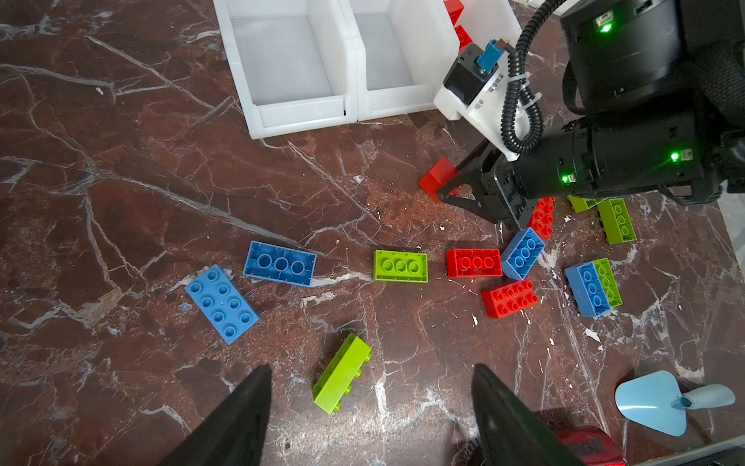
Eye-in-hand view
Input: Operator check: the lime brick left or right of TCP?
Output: Left
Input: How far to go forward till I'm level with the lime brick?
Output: 102 millimetres
